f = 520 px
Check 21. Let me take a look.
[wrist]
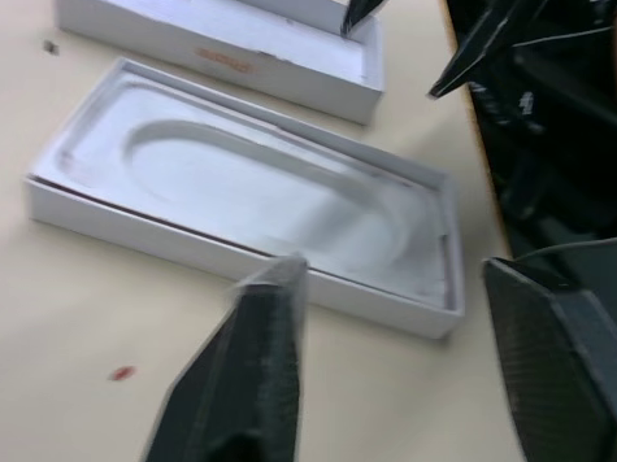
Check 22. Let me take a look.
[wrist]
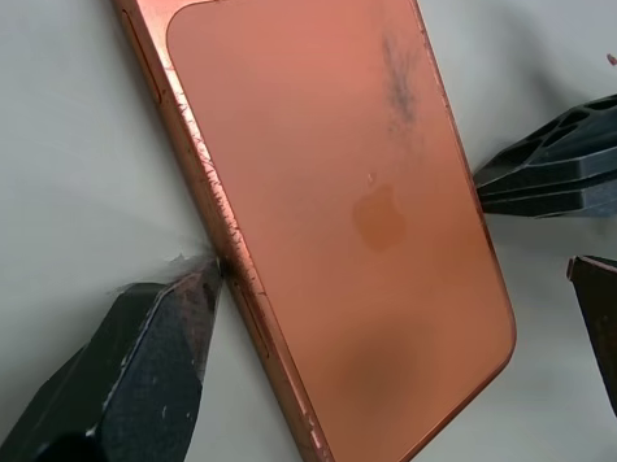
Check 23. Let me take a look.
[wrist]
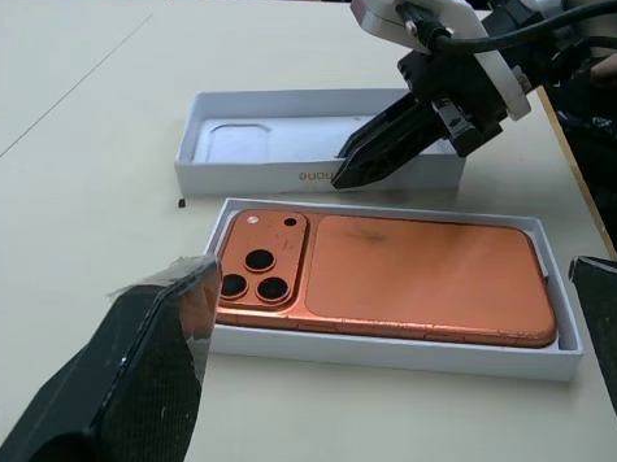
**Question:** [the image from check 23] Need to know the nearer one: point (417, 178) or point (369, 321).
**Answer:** point (369, 321)

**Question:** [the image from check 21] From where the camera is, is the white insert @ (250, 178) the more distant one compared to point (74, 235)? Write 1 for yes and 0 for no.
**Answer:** 1

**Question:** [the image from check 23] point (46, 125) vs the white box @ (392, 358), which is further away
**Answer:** point (46, 125)

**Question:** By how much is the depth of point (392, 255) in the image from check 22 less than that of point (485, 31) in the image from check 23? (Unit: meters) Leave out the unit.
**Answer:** 0.136

